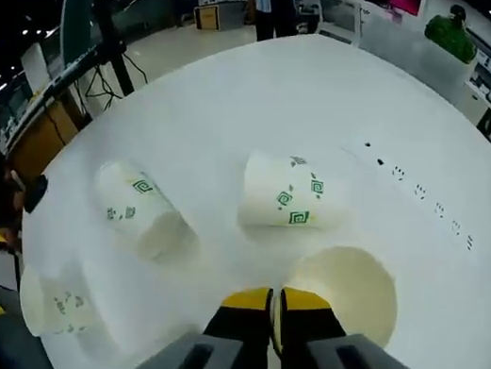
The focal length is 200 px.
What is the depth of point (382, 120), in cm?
31.2
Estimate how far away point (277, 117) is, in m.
0.289
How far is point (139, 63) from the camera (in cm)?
223.8
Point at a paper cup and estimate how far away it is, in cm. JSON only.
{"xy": [286, 192], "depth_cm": 14.9}
